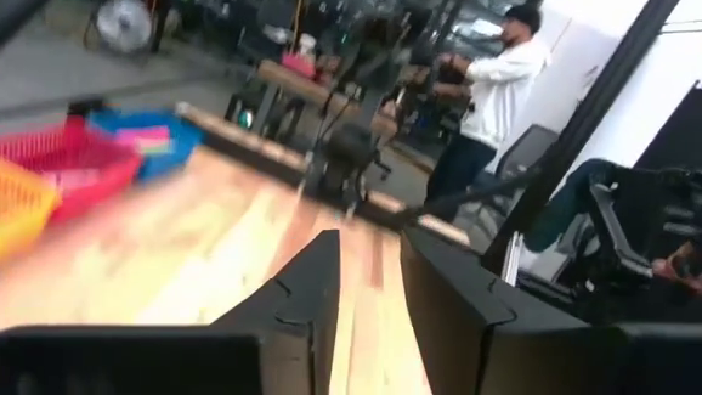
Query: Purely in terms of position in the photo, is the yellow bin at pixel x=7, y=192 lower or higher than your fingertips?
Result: Higher.
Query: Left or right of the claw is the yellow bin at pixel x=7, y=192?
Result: Left.
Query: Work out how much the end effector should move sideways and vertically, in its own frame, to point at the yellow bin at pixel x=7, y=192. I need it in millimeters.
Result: Left 341 millimeters and down 89 millimeters.
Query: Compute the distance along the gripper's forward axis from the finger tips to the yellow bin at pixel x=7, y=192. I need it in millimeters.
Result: 264 millimeters.
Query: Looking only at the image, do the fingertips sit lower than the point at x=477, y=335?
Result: No.
